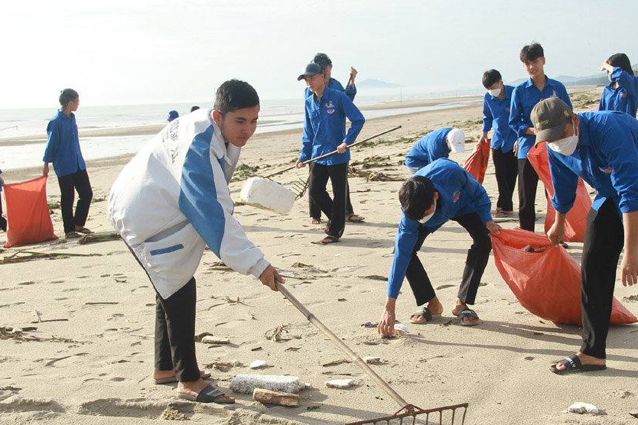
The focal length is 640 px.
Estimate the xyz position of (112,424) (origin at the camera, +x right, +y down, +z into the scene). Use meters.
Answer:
(-0.92, 0.95, 2.90)

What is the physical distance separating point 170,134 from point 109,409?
1.33 m

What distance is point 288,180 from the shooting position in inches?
416

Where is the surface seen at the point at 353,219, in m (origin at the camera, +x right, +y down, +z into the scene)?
(0.40, 0.08, 7.39)

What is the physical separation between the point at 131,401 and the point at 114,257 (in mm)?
3424

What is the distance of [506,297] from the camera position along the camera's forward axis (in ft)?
14.8

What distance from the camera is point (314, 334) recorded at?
401cm

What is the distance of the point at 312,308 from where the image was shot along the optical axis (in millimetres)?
4441

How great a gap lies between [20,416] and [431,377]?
1.96 metres

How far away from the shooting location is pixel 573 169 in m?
3.10

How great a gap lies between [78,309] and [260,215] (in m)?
3.90

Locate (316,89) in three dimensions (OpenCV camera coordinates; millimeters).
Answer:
(-22, -1248, 6563)

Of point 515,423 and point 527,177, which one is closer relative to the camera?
point 515,423

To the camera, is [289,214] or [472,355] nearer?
[472,355]

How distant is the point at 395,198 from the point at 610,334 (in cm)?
504

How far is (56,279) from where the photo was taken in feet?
18.5

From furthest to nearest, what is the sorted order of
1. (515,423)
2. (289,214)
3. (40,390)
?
(289,214) > (40,390) > (515,423)

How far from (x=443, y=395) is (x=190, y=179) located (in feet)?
5.15

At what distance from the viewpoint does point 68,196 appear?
7568 mm

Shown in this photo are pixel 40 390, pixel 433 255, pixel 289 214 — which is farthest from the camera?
pixel 289 214

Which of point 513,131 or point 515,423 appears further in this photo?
point 513,131

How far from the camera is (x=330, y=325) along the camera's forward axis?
13.4ft

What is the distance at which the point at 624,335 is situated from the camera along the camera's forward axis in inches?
143
